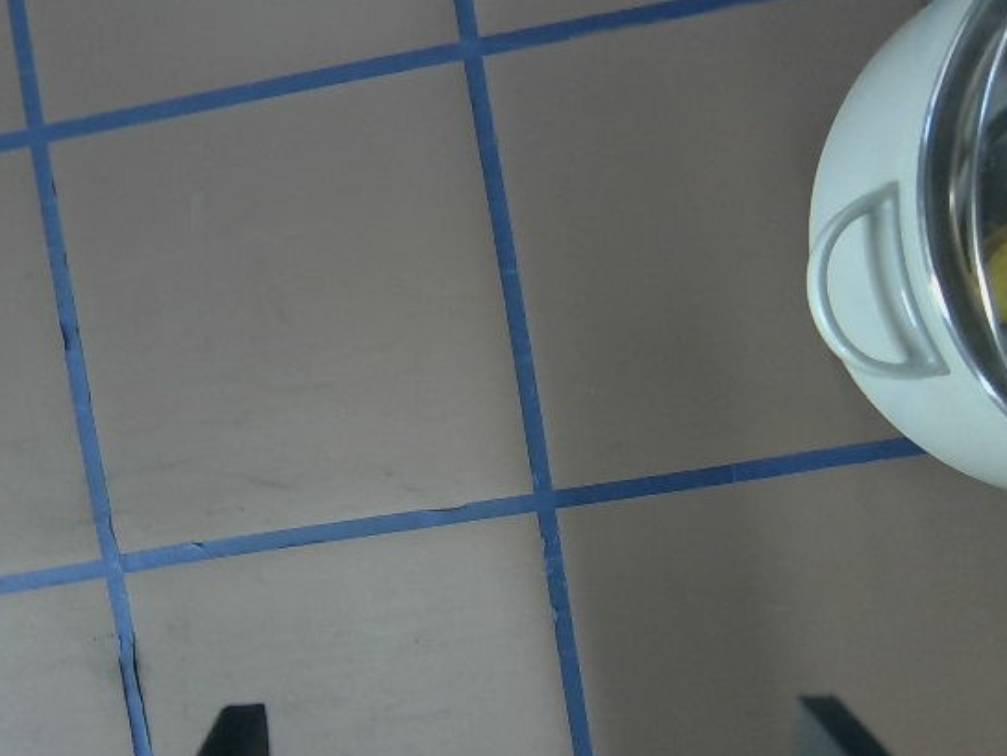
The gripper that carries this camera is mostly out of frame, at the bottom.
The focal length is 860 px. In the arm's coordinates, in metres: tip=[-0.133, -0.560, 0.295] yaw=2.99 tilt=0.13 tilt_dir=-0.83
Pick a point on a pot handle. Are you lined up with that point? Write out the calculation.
Pot handle: at (878, 206)
Spot straight below the gripper: (534, 506)
Gap right in the image ~ 0.129 m
Gap up in the image ~ 0.129 m
Image right, in the arm's axes = (cos(yaw), sin(yaw)) = (cos(2.99), sin(2.99)) = (-0.989, 0.151)
Image up, in the arm's axes = (-sin(yaw), cos(yaw)) = (-0.151, -0.989)
Move = gap right * image right + gap up * image up = 0.129 * (-0.989, 0.151) + 0.129 * (-0.151, -0.989) = (-0.147, -0.108) m
New position = tip + move = (-0.133, -0.560) + (-0.147, -0.108) = (-0.280, -0.668) m
Length of the move = sqrt((-0.147)**2 + (-0.108)**2) = 0.182 m
Lined up (within 0.02 m)? 0.182 >= 0.02, so no
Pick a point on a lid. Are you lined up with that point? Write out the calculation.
Lid: at (983, 136)
Spot straight below the gripper: (534, 506)
Gap right in the image ~ 0.162 m
Gap up in the image ~ 0.151 m
Image right, in the arm's axes = (cos(yaw), sin(yaw)) = (cos(2.99), sin(2.99)) = (-0.989, 0.151)
Image up, in the arm's axes = (-sin(yaw), cos(yaw)) = (-0.151, -0.989)
Move = gap right * image right + gap up * image up = 0.162 * (-0.989, 0.151) + 0.151 * (-0.151, -0.989) = (-0.183, -0.125) m
New position = tip + move = (-0.133, -0.560) + (-0.183, -0.125) = (-0.316, -0.685) m
Length of the move = sqrt((-0.183)**2 + (-0.125)**2) = 0.222 m
Lined up (within 0.02 m)? 0.222 >= 0.02, so no
